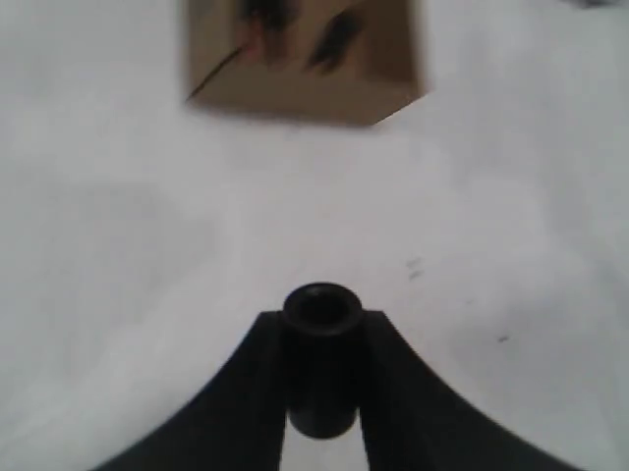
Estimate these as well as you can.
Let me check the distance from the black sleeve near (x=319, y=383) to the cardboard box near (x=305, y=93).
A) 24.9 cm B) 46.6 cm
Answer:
A) 24.9 cm
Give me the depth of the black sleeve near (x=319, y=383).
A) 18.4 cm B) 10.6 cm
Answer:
B) 10.6 cm
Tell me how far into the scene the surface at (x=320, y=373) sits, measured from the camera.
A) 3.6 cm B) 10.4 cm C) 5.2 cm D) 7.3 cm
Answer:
B) 10.4 cm
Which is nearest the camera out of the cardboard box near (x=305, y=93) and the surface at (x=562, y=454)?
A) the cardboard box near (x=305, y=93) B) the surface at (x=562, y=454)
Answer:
A) the cardboard box near (x=305, y=93)
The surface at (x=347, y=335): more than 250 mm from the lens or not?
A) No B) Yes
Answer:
A) No
